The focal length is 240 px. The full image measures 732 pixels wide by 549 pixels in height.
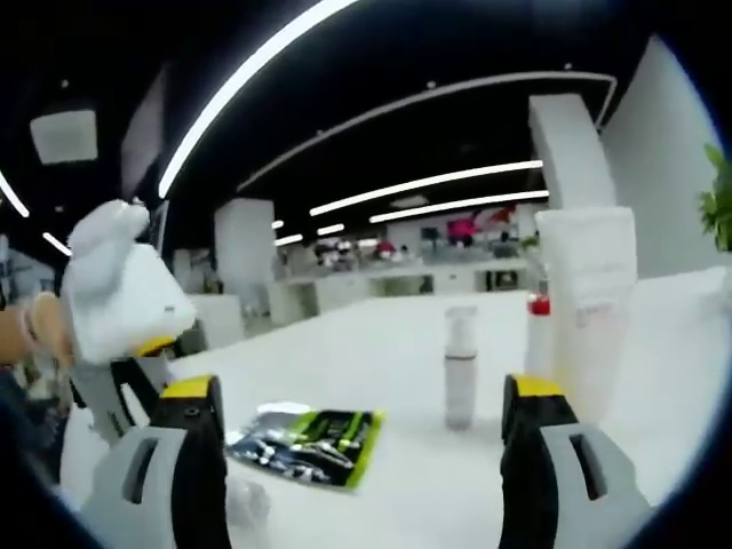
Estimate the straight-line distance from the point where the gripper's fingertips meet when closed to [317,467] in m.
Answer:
0.129

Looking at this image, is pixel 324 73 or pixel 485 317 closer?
pixel 485 317

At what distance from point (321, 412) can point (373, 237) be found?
183.96 inches

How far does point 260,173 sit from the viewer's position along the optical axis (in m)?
3.645

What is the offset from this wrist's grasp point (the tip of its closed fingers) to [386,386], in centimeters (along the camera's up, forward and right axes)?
(-10.2, 18.4, 1.9)

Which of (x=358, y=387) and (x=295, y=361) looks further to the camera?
(x=295, y=361)

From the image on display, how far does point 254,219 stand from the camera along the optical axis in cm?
453.7

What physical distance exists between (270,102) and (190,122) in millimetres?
992

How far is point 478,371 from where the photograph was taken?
30.3 cm

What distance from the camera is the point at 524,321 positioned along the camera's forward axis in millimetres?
451

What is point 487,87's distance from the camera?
1.857 meters

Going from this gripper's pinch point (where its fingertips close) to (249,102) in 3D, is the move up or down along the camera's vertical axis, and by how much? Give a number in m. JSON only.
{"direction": "up", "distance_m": 2.066}

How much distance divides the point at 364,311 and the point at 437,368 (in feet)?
1.694

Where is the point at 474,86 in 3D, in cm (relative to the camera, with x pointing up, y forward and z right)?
(197.2, 180.3, 116.1)

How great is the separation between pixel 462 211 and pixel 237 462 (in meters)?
5.135

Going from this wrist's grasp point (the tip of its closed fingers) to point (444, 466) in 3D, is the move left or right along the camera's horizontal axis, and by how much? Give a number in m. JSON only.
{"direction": "right", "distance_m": 0.056}

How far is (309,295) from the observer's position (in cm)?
367.2

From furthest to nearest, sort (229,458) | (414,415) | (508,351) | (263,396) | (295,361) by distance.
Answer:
1. (295,361)
2. (508,351)
3. (263,396)
4. (414,415)
5. (229,458)

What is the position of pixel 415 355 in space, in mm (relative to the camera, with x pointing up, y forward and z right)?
(-146, 408, 92)

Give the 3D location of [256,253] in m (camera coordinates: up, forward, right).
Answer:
(0.390, 4.479, -2.121)

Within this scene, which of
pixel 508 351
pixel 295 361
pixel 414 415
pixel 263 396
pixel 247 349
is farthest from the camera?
pixel 247 349

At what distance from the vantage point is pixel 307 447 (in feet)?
0.614

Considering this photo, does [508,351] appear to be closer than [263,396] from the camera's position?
No

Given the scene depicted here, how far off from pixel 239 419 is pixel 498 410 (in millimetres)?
305

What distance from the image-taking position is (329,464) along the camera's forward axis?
16.3 centimetres

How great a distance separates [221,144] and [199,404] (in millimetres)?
3952

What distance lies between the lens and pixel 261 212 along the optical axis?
463.1 centimetres
